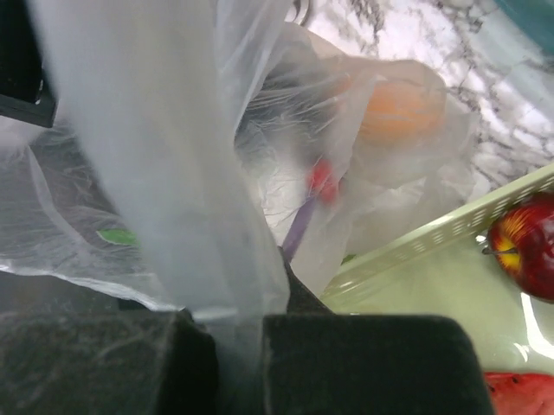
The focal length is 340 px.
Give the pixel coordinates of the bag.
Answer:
(164, 173)

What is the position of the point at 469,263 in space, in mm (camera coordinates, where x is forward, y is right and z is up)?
(276, 156, -44)

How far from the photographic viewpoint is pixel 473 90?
0.973ft

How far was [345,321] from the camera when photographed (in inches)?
1.46

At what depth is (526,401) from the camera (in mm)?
227

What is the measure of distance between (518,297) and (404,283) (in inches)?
3.28

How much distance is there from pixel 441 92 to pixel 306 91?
152 millimetres

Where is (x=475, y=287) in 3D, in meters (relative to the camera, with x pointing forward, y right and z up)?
(0.271, 0.158, -0.063)

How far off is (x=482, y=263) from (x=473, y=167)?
3.18 inches

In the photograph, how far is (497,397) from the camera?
0.236 m

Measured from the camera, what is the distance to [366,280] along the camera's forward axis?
307mm

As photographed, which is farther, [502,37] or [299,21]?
[299,21]

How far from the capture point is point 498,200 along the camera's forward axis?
0.682 feet

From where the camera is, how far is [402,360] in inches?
1.36

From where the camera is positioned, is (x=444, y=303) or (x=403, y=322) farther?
(x=444, y=303)

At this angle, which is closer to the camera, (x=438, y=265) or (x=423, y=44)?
(x=438, y=265)

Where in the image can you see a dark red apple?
(528, 255)

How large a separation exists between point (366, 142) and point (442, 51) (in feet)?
0.398

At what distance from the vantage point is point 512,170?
274 millimetres
